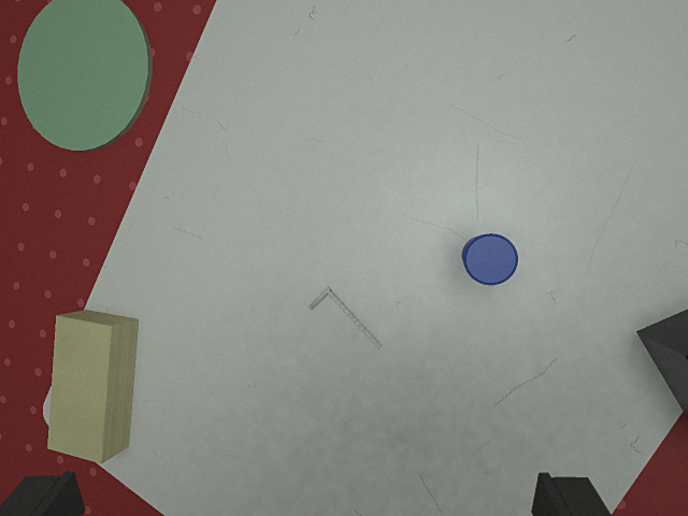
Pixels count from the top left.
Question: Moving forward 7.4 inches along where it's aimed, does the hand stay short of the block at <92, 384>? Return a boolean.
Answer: false

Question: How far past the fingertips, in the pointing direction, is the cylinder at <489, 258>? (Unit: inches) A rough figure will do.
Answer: 4 inches

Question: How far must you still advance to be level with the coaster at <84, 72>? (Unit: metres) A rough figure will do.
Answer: 0.24 metres

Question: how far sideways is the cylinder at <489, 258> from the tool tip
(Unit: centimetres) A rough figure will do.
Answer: right by 6 centimetres

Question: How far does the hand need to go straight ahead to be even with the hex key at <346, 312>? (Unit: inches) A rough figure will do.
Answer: 6 inches

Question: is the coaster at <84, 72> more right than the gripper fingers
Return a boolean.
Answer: false

